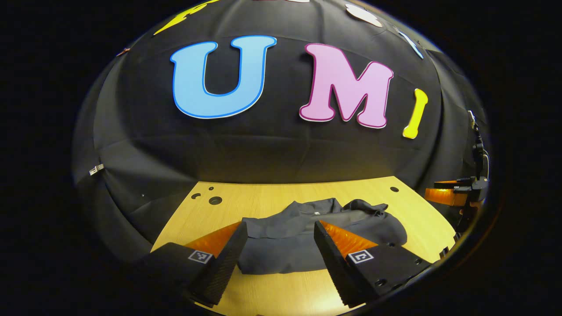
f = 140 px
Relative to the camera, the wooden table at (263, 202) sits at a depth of 49.4 centimeters.
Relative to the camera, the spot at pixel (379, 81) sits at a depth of 33.2 centimeters.
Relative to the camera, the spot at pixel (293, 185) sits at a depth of 59.5 centimeters.
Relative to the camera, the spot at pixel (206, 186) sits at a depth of 55.0 centimeters.
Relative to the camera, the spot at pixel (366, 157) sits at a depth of 52.9 centimeters.
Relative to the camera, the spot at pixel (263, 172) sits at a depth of 54.0 centimeters.
